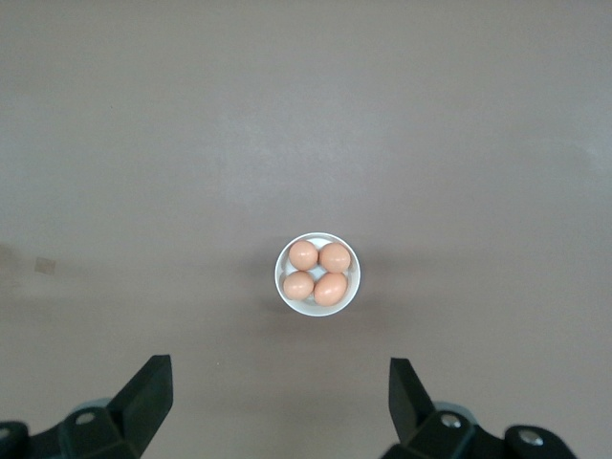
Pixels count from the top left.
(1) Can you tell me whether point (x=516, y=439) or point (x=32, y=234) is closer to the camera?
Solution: Point (x=516, y=439).
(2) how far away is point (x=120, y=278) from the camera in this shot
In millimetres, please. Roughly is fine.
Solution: 564mm.
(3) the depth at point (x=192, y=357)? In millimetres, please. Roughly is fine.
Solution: 577mm.
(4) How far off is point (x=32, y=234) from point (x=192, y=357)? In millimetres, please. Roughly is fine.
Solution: 307mm.
